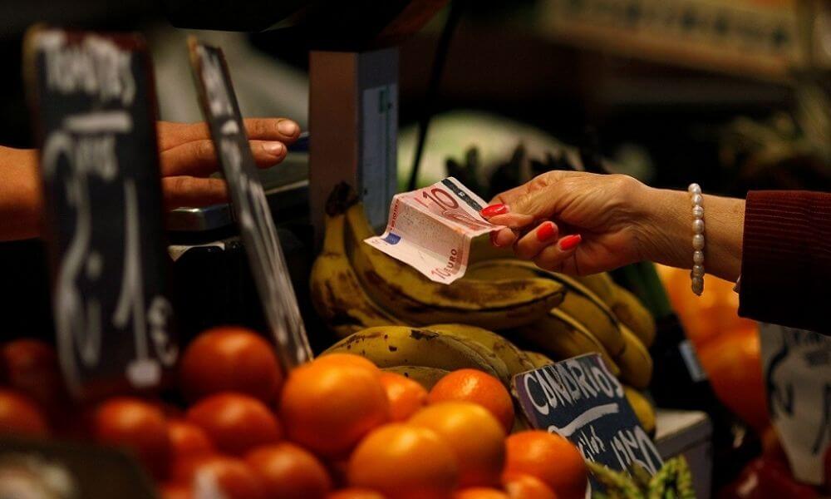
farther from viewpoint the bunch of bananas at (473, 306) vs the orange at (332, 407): the bunch of bananas
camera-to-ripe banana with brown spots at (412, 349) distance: 112.0 cm
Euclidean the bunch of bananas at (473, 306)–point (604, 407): 15.2 cm
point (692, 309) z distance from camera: 152.9 cm
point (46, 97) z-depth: 78.1 cm
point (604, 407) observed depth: 112.6 cm
